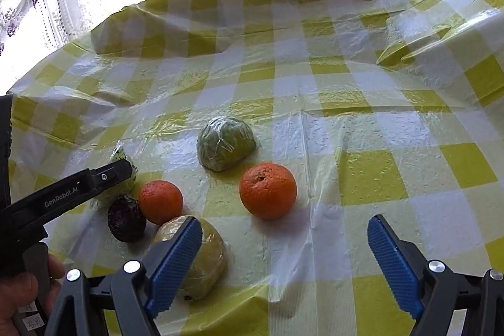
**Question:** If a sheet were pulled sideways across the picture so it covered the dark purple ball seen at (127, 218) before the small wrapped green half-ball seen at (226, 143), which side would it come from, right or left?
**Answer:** left

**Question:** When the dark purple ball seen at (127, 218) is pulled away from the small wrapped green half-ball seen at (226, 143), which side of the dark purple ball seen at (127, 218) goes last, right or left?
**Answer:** right

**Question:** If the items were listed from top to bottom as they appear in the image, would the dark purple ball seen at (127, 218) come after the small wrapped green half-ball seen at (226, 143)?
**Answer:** yes

